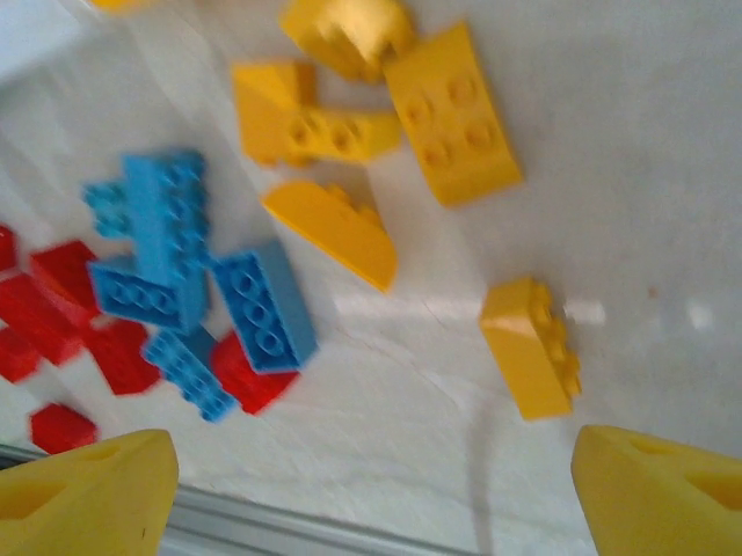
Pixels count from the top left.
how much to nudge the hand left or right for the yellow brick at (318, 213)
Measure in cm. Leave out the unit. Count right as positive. -2.1
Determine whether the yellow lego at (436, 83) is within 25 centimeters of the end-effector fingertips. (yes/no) yes
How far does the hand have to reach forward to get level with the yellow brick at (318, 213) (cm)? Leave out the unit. 10.5
